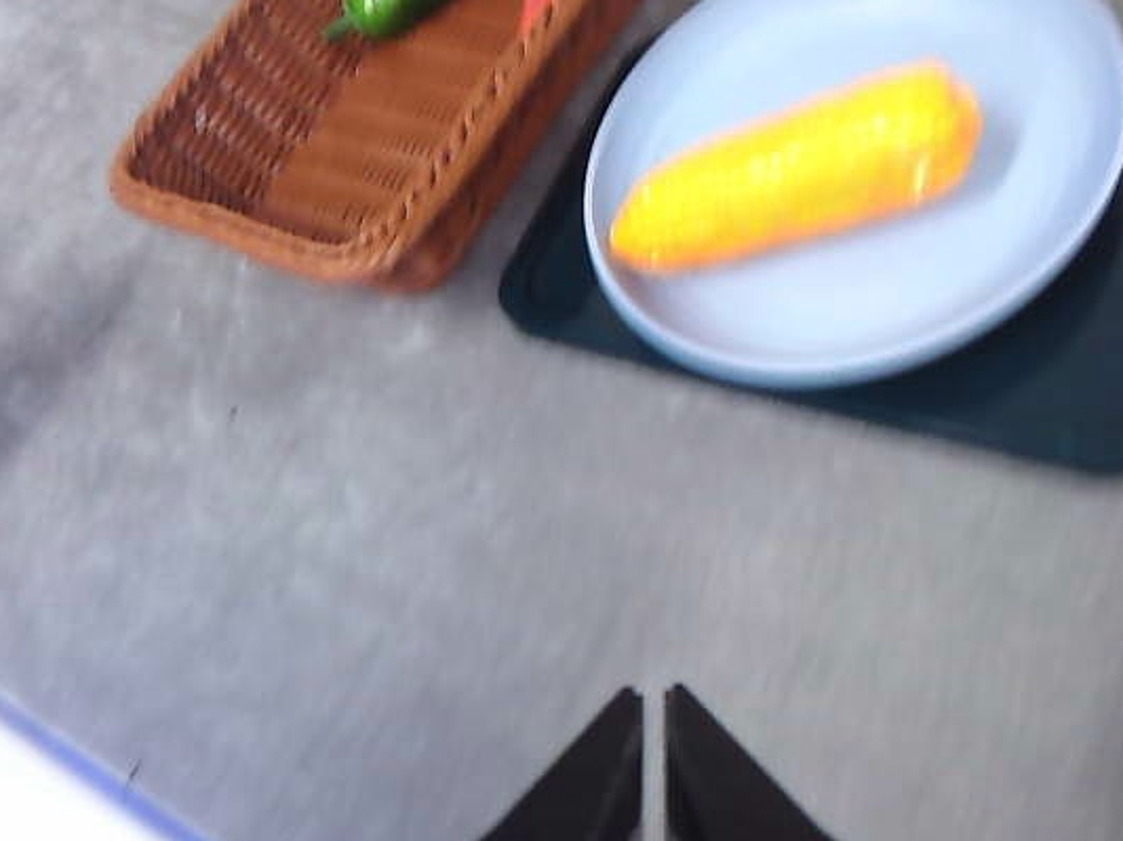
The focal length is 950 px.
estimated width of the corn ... 1.7 inches
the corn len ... 5.4 inches
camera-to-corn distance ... 12.6 inches
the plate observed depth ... 13.4 inches
